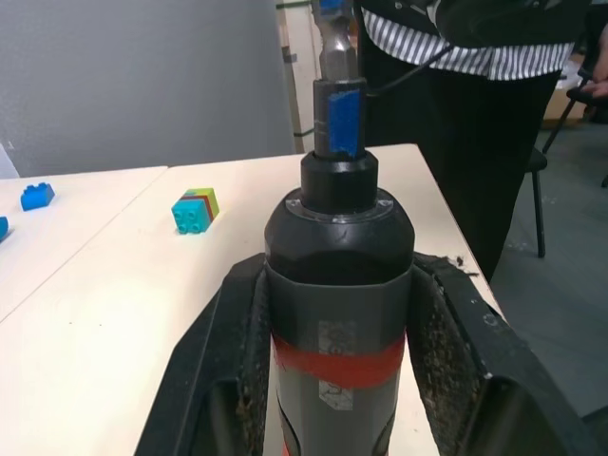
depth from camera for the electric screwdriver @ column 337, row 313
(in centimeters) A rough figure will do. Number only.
8
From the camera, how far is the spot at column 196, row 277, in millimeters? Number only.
343
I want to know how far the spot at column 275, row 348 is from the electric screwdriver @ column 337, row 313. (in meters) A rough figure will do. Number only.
0.02
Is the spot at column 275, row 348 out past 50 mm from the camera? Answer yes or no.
yes
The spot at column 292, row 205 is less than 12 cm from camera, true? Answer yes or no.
yes
